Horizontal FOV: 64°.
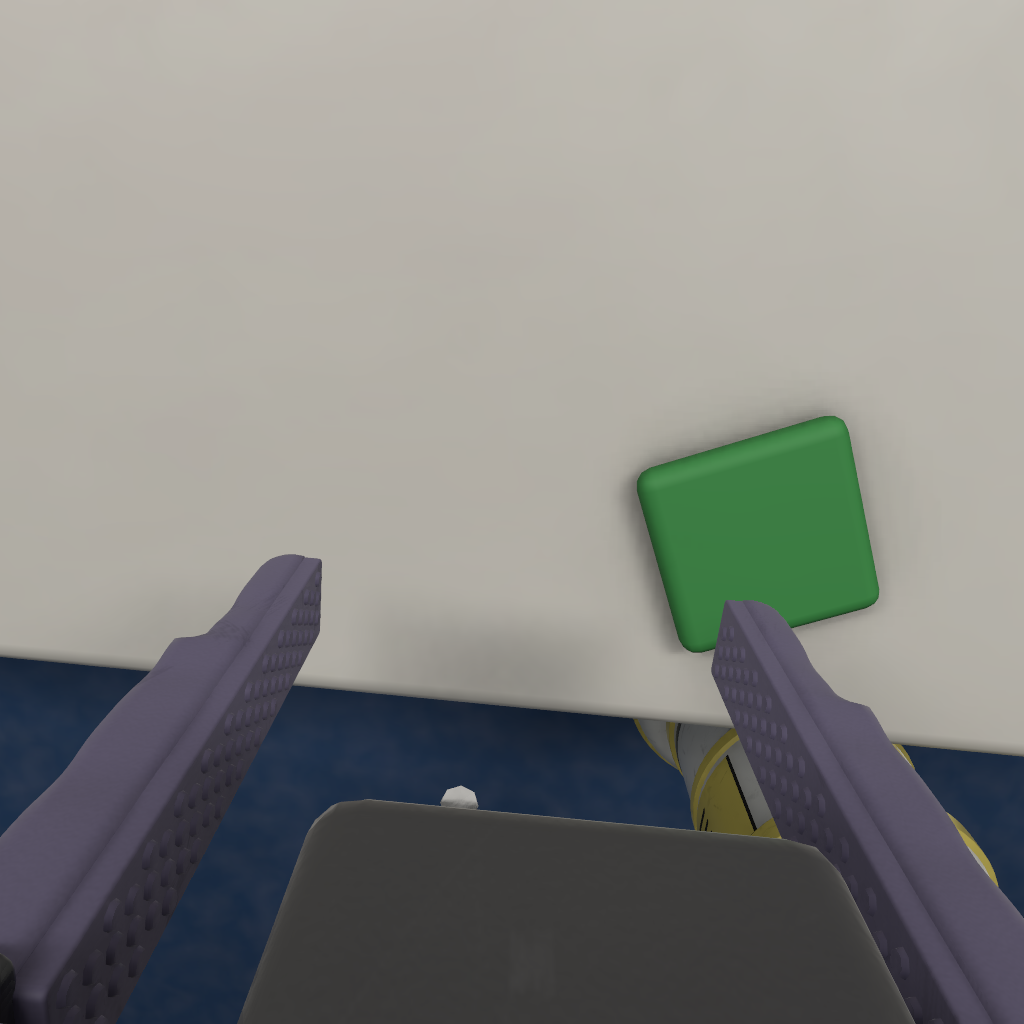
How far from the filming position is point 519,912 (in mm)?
41

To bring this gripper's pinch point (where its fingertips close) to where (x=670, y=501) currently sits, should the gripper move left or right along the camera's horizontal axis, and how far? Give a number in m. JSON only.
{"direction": "right", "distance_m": 0.039}

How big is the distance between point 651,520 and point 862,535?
0.179 feet

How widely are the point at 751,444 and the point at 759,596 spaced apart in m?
0.041

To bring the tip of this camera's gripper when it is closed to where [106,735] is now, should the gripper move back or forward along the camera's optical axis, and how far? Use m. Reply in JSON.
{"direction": "back", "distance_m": 0.065}

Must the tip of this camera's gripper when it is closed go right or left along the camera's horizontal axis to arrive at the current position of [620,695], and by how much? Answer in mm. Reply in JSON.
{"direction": "right", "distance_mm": 30}

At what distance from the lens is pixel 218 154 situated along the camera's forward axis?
0.194 meters

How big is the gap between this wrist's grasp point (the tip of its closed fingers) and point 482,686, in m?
0.078

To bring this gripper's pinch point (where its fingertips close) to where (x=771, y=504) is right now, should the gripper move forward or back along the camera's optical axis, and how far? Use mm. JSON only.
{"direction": "forward", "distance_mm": 42}

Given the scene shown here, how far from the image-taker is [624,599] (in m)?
0.229

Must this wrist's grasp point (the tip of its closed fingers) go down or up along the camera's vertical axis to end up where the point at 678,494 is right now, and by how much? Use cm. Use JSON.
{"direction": "up", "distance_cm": 2.6}

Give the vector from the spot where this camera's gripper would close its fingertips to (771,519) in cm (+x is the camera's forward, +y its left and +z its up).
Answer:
(4.3, -6.5, 1.9)

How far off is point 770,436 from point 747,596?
43 millimetres

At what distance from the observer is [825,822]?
10.8cm

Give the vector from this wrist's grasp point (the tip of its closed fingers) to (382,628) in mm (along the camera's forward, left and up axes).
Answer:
(66, 38, -12)

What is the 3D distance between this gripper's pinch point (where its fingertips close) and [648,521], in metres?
0.060

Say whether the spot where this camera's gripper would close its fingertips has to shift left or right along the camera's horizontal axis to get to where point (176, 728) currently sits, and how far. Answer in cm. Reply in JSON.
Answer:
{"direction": "left", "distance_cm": 4.4}

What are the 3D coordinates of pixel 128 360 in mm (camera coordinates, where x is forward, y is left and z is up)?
(210, 98, 39)

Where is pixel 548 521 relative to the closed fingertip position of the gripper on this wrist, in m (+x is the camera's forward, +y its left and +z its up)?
(0.055, -0.008, 0.019)

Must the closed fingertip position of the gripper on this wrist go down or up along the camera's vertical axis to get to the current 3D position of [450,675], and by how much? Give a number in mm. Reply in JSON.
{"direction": "down", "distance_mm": 26}
